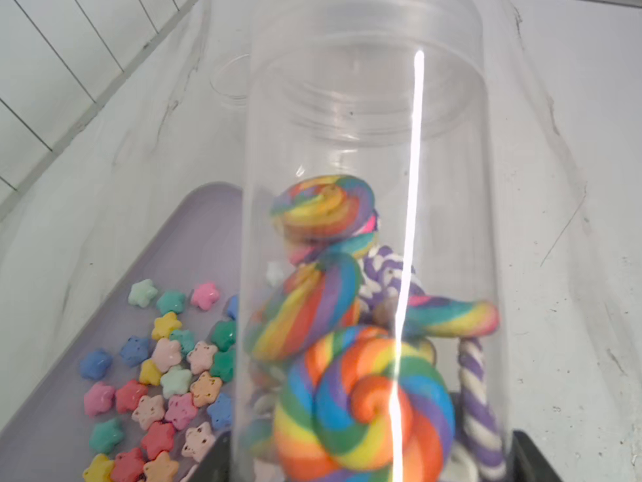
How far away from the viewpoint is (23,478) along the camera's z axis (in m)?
0.36

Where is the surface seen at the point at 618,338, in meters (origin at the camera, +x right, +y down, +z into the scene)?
(0.230, 0.070, 0.325)

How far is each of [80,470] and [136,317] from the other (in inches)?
4.23

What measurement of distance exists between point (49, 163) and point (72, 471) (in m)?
0.32

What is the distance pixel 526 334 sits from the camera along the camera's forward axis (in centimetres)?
33.9

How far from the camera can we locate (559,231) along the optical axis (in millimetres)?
372

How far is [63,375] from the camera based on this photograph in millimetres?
390

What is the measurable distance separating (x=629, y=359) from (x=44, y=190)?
0.57 m

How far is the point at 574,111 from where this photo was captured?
429 mm

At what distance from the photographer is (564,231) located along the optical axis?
372 mm

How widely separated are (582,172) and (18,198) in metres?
0.58

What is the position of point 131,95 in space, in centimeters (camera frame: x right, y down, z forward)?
(-22.6, -16.7, 55.1)

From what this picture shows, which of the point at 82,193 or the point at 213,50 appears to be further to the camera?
the point at 213,50

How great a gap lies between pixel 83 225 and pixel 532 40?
0.53 meters

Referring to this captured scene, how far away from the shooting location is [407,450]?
0.208 feet

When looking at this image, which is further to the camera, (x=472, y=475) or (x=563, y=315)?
(x=563, y=315)

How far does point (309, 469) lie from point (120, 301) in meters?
0.39

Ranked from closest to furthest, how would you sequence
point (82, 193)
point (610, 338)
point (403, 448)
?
1. point (403, 448)
2. point (610, 338)
3. point (82, 193)

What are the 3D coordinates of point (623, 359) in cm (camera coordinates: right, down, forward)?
(22.8, 8.3, 31.8)

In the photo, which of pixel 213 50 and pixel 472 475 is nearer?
pixel 472 475

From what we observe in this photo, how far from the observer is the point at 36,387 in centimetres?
38.0

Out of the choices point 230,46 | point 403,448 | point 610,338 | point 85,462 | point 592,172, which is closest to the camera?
point 403,448

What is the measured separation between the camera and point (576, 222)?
1.223ft
